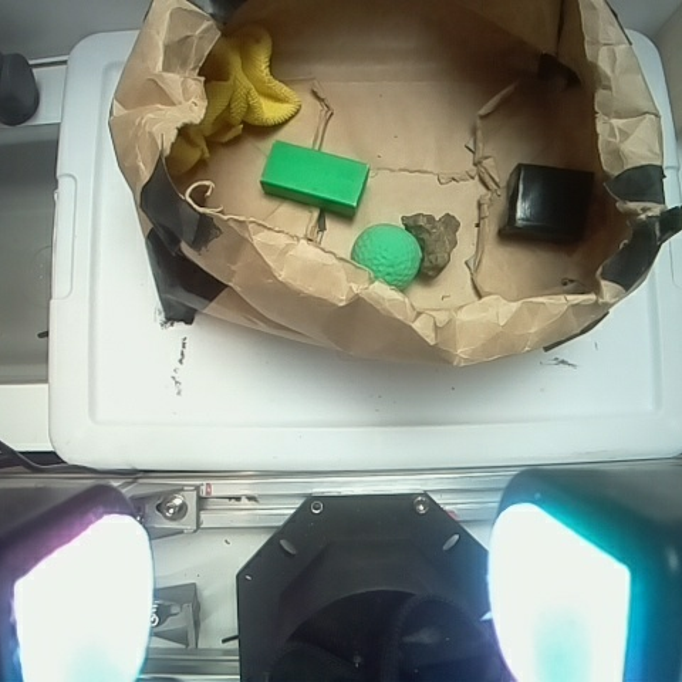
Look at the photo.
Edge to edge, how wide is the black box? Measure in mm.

Roughly 48 millimeters

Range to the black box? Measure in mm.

Roughly 270 millimeters

